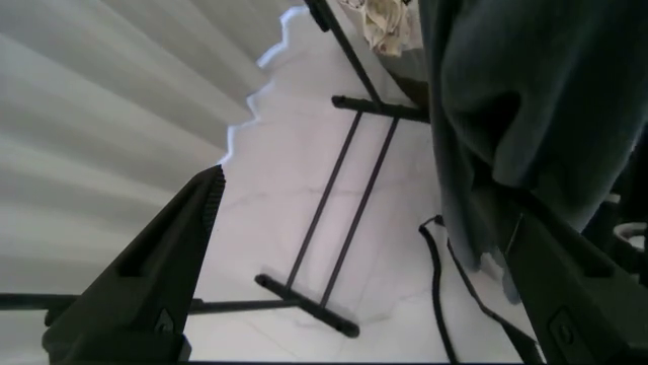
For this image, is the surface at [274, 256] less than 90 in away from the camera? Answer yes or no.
Yes.
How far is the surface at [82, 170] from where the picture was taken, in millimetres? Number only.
974
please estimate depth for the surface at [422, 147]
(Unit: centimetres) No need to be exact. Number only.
106
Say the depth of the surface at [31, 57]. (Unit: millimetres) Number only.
805
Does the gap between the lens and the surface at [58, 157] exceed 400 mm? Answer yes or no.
Yes.
